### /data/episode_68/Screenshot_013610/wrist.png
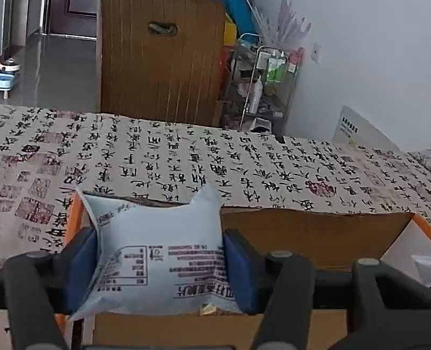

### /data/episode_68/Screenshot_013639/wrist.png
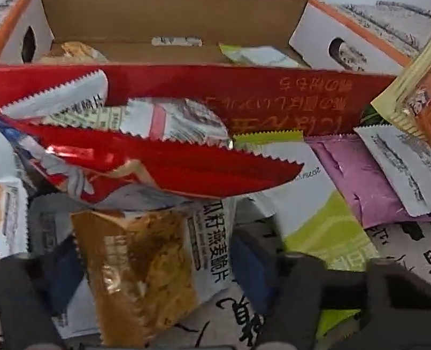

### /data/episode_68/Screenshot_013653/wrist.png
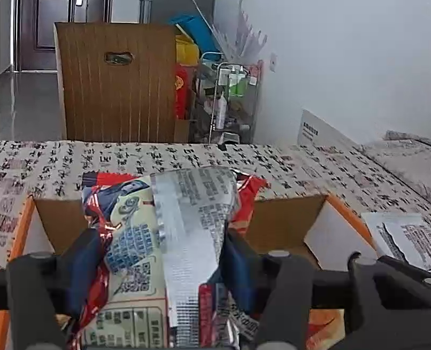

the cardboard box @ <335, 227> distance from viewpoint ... 43.0 cm
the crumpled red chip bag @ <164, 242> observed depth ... 13.0 cm
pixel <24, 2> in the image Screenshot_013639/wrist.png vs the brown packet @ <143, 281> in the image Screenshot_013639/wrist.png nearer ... The brown packet @ <143, 281> in the image Screenshot_013639/wrist.png
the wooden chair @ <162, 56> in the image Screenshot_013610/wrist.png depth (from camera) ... 110.2 cm
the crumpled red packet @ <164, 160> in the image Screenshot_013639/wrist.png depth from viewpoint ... 12.0 cm
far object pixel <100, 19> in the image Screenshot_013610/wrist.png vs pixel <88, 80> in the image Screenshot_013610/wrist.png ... Pixel <88, 80> in the image Screenshot_013610/wrist.png
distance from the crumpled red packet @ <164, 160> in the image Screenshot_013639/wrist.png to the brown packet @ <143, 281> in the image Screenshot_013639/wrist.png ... 4.5 cm
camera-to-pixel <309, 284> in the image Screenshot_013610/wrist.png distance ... 9.2 cm
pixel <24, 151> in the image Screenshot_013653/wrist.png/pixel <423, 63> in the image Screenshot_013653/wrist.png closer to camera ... Pixel <24, 151> in the image Screenshot_013653/wrist.png
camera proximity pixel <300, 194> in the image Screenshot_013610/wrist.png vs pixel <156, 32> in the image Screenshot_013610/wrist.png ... Pixel <300, 194> in the image Screenshot_013610/wrist.png
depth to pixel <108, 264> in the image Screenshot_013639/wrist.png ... 12.8 cm
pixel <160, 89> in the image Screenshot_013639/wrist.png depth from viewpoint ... 22.7 cm
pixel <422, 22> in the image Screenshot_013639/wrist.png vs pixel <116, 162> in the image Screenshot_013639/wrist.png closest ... Pixel <116, 162> in the image Screenshot_013639/wrist.png
